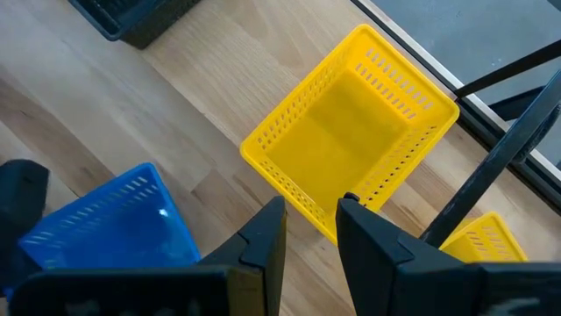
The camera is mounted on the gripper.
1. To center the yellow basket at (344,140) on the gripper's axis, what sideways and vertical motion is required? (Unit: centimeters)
5.1 centimeters to the right and 3.1 centimeters down.
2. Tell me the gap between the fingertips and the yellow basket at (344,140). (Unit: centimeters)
Around 20.0 centimeters.
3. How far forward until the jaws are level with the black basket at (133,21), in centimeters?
Around 17.0 centimeters.
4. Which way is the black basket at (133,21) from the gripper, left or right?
Left.
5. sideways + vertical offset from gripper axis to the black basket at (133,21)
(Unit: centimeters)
14.1 centimeters to the left and 8.1 centimeters up.
